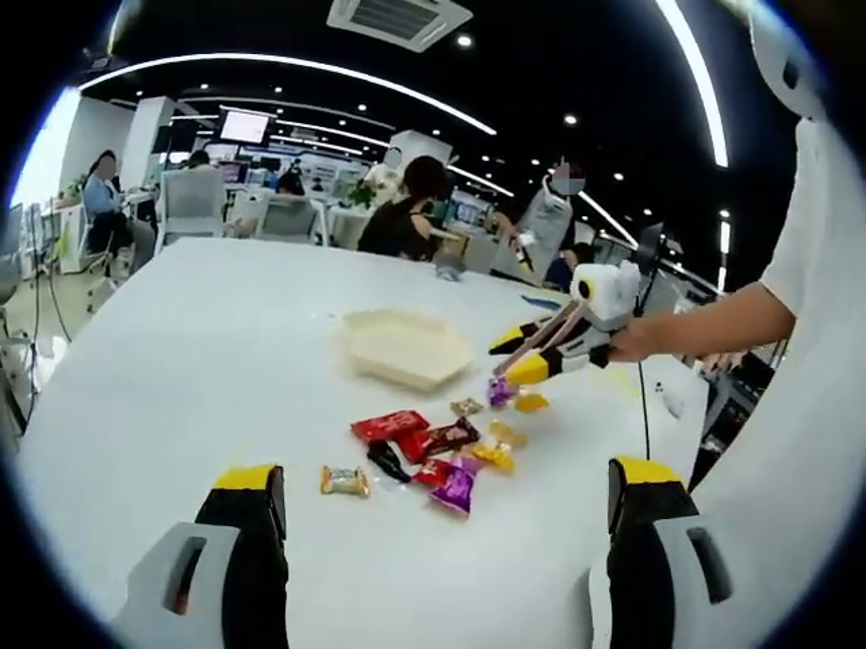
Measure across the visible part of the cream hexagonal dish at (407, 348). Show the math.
Real size ≈ 20.1 cm
Edge pixels: (347, 331), (467, 365)
Size in pixels = √((467 − 347)² + (365 − 331)²) = 125 px
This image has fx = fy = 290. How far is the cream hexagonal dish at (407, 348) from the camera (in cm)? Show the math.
Distance from the camera = focal length × real size ÷ size in pixels = 290 × 20.1 ÷ 125 = 46.6 cm
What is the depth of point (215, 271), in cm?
50.6
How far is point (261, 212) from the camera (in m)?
1.383
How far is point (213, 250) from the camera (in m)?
0.610
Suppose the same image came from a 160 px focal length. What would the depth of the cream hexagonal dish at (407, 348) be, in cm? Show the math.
Distance from the camera = focal length × real size ÷ size in pixels = 160 × 20.1 ÷ 125 = 25.7 cm
